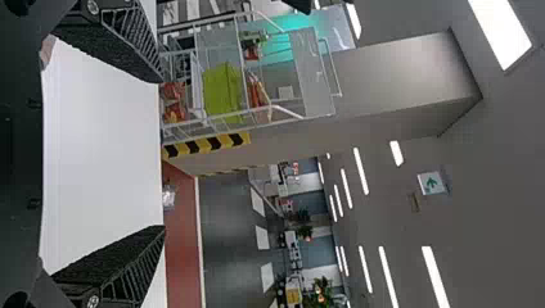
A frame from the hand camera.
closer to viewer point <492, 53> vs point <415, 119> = point <492, 53>
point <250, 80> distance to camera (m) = 1.7
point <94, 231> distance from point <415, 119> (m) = 2.6
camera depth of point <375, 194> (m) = 5.7
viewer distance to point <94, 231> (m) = 0.4
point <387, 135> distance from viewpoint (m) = 2.8
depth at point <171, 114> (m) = 1.7
